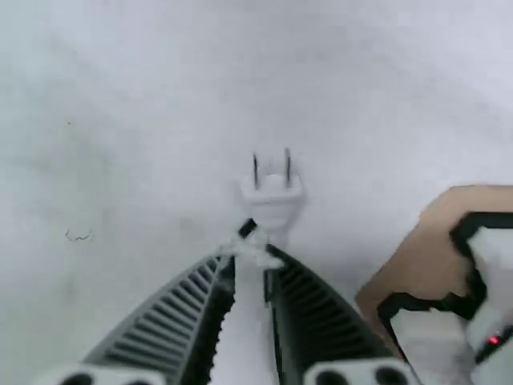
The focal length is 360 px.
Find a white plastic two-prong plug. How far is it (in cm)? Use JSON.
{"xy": [271, 194], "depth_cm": 15.7}
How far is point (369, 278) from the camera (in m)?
0.181
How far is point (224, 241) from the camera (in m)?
0.170
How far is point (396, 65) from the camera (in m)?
0.131
